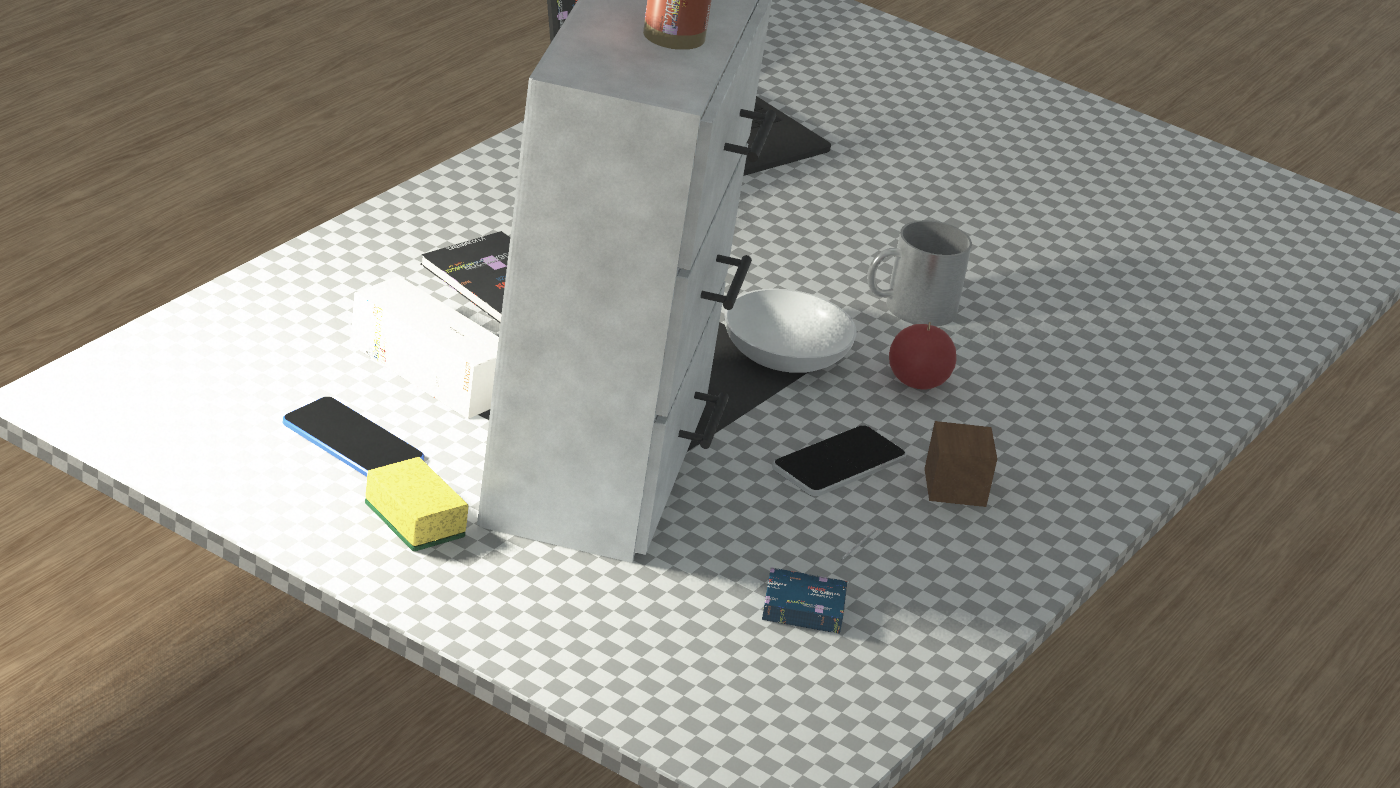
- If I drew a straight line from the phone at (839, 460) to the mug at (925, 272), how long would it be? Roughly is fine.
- approx. 0.4m
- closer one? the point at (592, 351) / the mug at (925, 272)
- the point at (592, 351)
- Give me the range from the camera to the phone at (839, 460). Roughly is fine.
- approx. 3.1m
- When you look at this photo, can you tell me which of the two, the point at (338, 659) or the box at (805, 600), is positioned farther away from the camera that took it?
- the point at (338, 659)
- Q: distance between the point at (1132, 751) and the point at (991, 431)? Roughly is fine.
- approx. 0.9m
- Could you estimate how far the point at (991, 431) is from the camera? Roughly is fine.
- approx. 3.1m
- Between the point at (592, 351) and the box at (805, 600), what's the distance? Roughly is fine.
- approx. 0.3m
